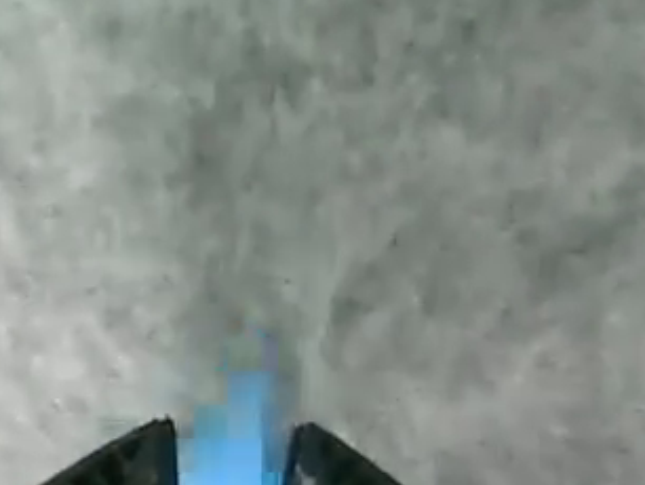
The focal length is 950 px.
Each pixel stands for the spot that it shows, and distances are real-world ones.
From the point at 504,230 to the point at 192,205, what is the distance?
0.131ft

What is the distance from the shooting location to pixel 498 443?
0.138 metres

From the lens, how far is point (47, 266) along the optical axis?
0.124 m

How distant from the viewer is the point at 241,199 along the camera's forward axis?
0.122m

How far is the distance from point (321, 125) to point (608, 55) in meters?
0.034

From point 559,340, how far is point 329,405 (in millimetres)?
32

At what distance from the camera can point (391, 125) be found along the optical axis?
120 millimetres

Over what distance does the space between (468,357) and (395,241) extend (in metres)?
0.020

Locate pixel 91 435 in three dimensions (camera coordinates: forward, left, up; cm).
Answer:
(13.4, 3.3, -2.8)

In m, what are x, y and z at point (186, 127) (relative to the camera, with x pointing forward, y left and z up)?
(0.118, 0.017, 0.014)

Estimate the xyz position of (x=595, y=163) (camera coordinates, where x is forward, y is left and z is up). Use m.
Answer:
(0.123, -0.033, 0.010)

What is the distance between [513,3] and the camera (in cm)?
11.5

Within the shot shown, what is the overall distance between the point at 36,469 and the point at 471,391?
0.063 meters

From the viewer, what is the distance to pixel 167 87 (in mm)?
116

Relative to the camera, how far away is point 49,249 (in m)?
0.123

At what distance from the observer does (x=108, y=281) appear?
0.125 meters

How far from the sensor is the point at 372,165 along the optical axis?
0.122m
